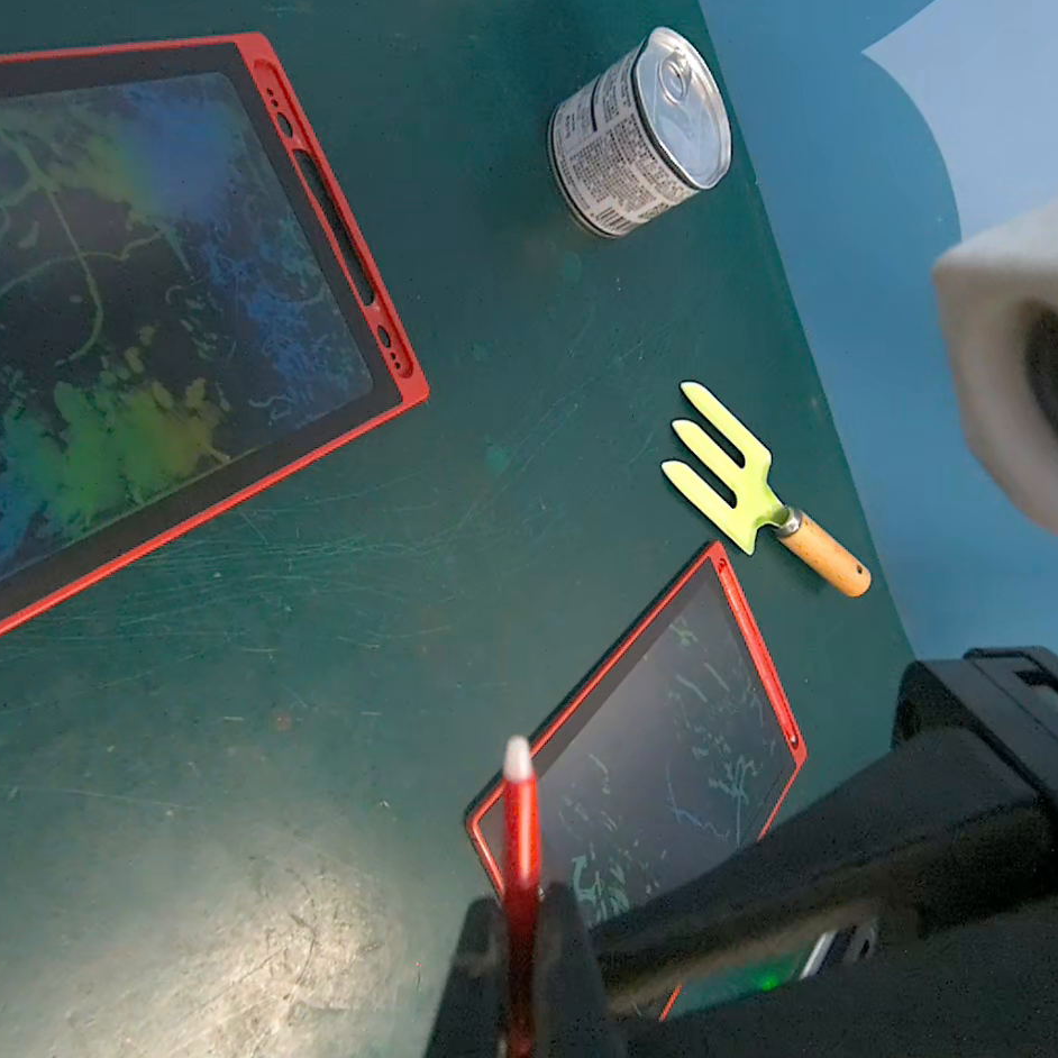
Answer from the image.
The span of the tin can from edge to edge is 9.3 cm.
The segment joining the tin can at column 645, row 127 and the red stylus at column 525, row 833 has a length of 32.4 cm.
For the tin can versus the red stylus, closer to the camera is the red stylus.
